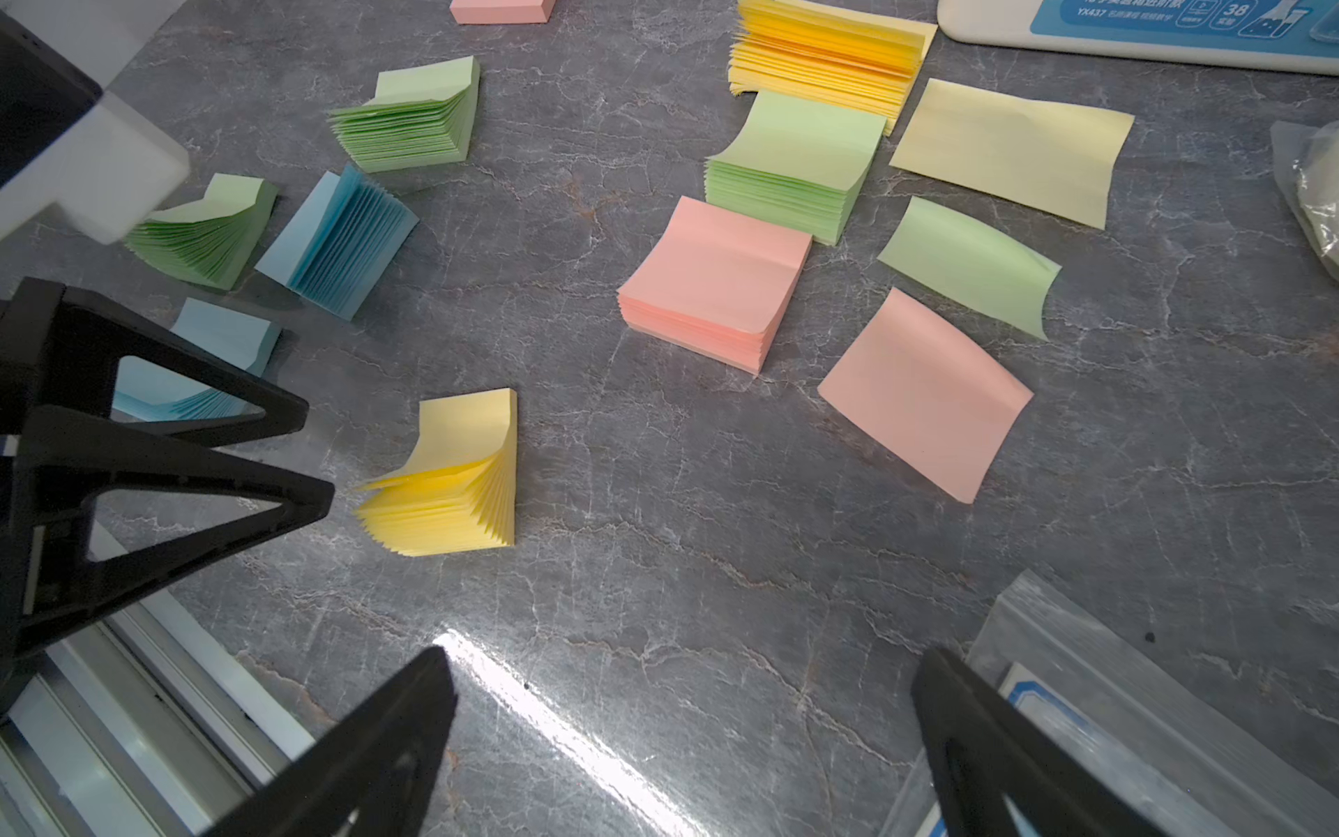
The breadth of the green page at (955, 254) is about 39 mm.
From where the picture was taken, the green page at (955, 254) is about 240 mm away.
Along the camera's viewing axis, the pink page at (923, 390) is 220 mm out.
